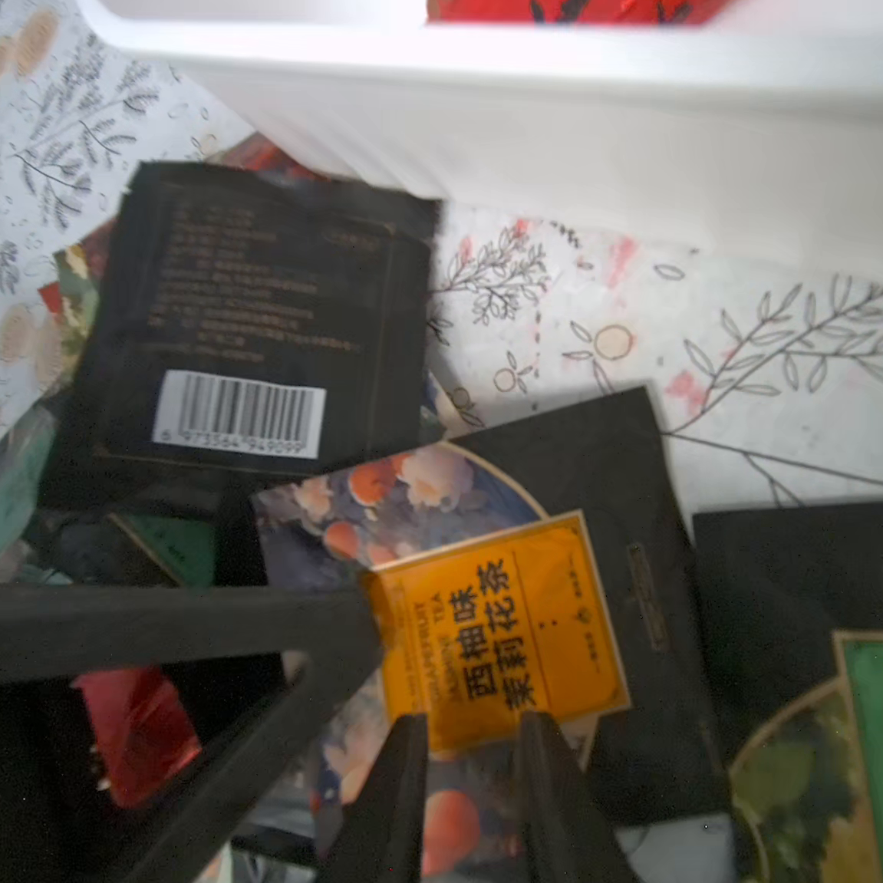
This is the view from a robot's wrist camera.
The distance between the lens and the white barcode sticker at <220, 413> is 12.0 centimeters.
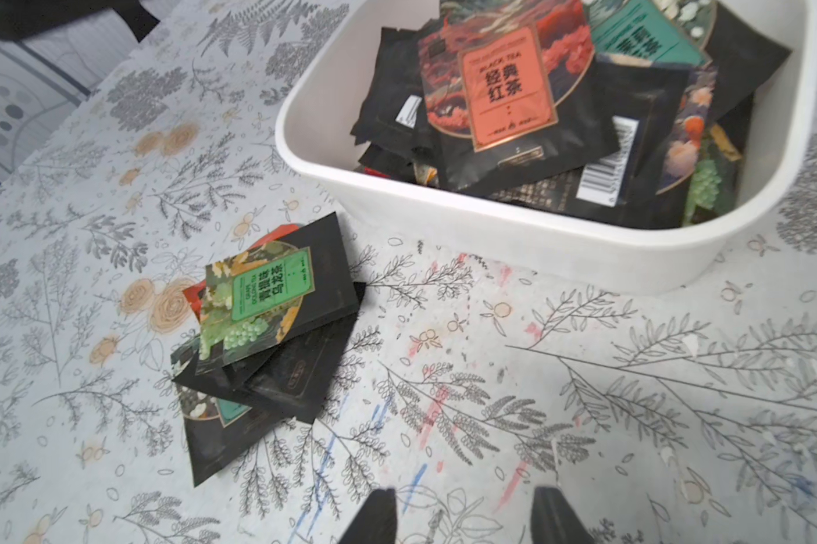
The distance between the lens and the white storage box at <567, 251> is 16.1 centimeters.
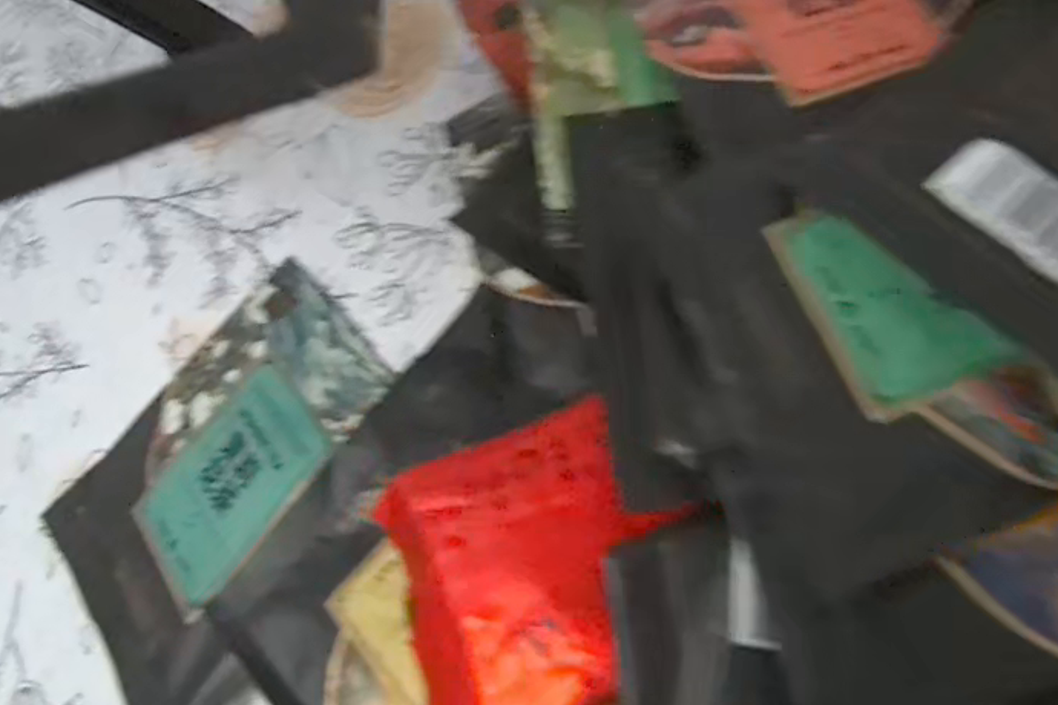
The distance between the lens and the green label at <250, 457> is 24.0 centimeters.
